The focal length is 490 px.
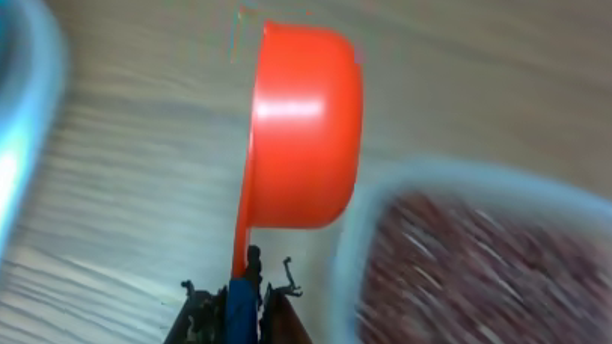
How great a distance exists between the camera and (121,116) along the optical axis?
11.80 inches

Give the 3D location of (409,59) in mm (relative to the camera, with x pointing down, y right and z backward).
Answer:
(-76, 69, -335)

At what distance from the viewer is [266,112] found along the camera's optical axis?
117 millimetres

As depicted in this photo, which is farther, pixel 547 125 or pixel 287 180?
pixel 547 125

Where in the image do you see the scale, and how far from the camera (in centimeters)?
(2,129), 25.4 centimeters

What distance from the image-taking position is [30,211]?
280 millimetres

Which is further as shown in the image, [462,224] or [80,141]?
[80,141]

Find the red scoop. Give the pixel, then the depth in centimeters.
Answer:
(302, 129), 11.8 centimeters

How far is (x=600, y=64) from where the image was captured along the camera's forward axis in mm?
353

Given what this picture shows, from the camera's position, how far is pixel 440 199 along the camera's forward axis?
271mm

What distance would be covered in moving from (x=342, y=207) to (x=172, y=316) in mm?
186

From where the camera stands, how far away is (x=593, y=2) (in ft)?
1.193

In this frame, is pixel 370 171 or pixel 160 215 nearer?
pixel 160 215

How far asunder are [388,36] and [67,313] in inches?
10.51

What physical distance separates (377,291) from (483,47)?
189mm

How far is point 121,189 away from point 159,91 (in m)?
0.067

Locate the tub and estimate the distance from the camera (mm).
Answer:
(370, 218), 234 mm

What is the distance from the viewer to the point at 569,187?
0.330 m

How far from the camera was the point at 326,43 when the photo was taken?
125 mm

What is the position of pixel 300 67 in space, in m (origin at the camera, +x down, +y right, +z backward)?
(-0.026, -0.002, -0.120)
